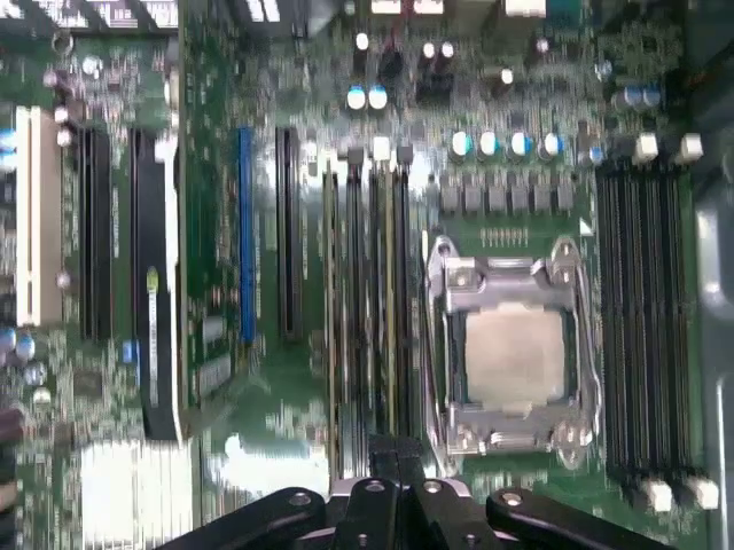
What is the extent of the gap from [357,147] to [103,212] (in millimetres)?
112

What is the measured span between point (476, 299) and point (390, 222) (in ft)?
0.165

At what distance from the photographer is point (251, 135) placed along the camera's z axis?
0.199 m

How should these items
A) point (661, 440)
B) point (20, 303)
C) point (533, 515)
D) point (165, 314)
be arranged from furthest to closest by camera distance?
point (661, 440), point (20, 303), point (165, 314), point (533, 515)

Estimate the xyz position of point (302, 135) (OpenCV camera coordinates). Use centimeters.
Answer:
(-2.8, -6.5, 20.0)

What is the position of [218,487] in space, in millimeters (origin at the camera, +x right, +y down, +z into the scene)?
(-63, 89, 194)

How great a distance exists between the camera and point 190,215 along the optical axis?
0.432 ft

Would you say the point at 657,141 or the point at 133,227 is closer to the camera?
the point at 133,227

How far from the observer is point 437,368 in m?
0.197

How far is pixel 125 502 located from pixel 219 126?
152 mm

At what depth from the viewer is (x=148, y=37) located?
198mm

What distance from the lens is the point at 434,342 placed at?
0.198m

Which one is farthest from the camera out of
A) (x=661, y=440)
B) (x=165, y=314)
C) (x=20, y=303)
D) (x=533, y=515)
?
(x=661, y=440)

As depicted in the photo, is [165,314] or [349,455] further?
[349,455]

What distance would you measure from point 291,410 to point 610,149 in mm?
182

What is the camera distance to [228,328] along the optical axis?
16.7 centimetres

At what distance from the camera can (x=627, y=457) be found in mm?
201

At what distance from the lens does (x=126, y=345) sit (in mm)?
179

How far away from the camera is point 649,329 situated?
205 millimetres

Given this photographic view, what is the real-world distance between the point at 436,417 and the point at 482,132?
129 mm

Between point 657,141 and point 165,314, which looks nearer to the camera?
point 165,314

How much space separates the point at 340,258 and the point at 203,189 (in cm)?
7.1

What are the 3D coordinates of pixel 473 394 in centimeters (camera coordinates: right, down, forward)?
(4.6, 4.9, 19.5)
